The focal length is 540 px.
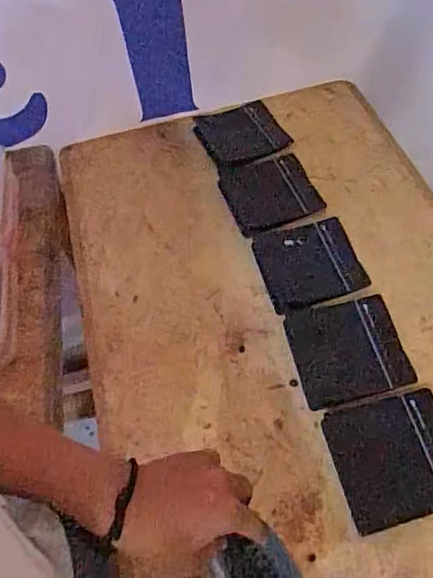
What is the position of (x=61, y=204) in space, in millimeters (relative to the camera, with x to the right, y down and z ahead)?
(-259, -144, 915)

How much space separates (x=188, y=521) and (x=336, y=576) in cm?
27.2

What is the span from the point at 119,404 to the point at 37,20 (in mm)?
574

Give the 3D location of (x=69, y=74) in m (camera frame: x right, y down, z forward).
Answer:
(-0.241, -0.355, 0.879)

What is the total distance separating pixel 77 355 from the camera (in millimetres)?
759

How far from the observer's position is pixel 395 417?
670 mm

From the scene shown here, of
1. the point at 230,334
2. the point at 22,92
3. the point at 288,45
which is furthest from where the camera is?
the point at 288,45

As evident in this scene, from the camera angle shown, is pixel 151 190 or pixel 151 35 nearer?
pixel 151 35

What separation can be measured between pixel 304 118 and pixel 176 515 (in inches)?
30.03

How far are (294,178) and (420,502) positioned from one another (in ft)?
1.706

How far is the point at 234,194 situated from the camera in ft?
2.945

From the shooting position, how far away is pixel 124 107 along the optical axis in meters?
0.928

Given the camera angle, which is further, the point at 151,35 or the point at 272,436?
the point at 151,35

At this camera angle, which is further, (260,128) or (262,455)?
(260,128)

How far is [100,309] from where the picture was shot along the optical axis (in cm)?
80.2

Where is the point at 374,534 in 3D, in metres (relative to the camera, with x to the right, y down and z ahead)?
(0.177, 0.271, 0.619)

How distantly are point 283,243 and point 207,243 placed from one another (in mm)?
120

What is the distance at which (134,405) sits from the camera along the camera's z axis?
71.7 cm

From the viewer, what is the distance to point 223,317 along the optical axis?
0.775 meters

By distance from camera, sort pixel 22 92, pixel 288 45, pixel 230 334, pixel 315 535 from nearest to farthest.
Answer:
pixel 315 535 → pixel 230 334 → pixel 22 92 → pixel 288 45

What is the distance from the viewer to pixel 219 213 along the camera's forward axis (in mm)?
883

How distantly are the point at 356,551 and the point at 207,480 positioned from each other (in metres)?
0.277

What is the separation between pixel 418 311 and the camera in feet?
2.486
